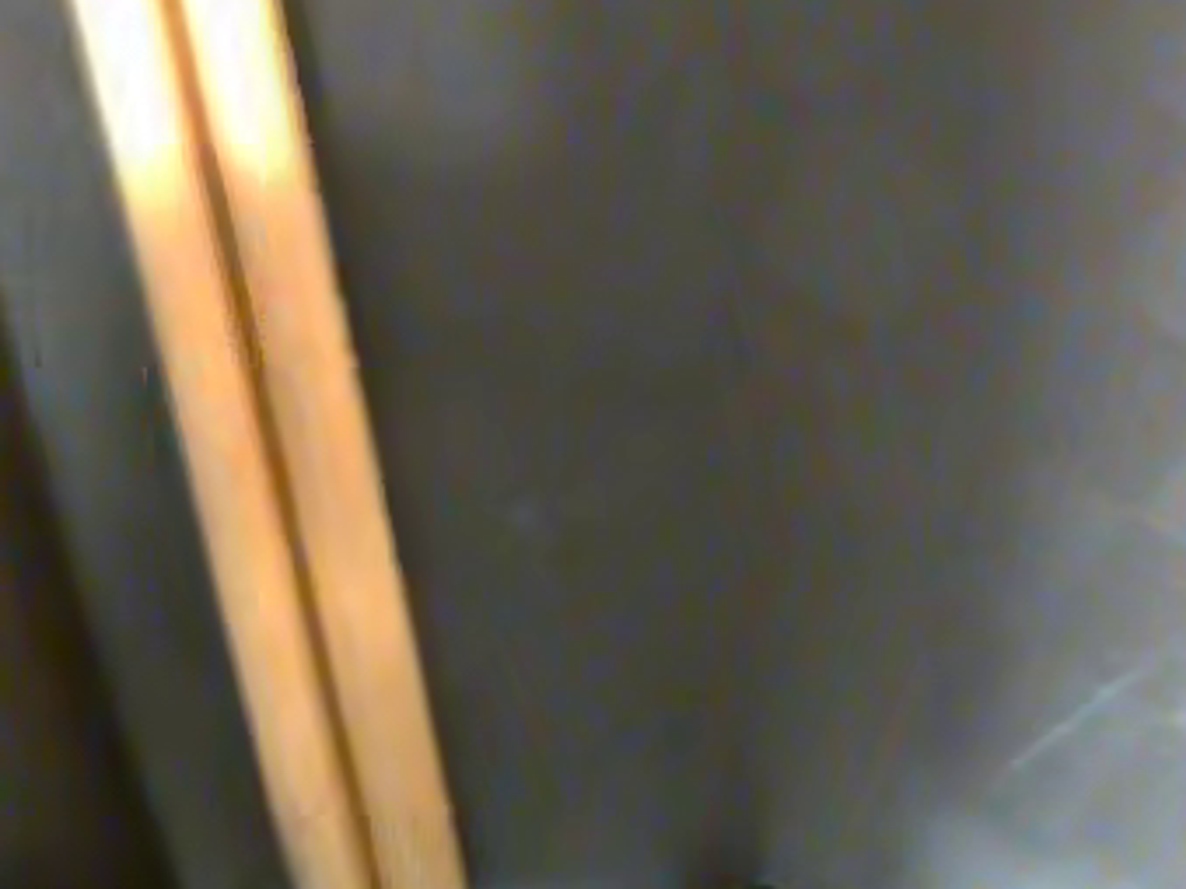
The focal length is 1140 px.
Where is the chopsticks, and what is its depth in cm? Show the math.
Location: (281, 477)
Opposite edges: (211, 568), (388, 527)
Span in pixels = √((388 − 211)² + (568 − 527)²) = 182 px
Physical span ≈ 1.4 cm
Distance = focal length × physical span ÷ span in pixels = 1140 × 1.4 ÷ 182 = 8.8 cm
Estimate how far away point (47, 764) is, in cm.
9.1
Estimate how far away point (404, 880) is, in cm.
9.0
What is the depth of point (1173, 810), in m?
0.092
